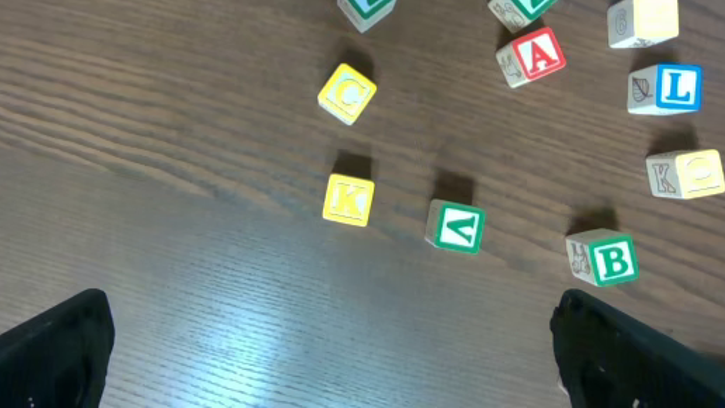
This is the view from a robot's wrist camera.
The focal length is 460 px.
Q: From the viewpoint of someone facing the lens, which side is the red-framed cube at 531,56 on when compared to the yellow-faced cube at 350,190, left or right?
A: left
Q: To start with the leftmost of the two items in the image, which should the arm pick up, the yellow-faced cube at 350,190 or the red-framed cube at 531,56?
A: the yellow-faced cube
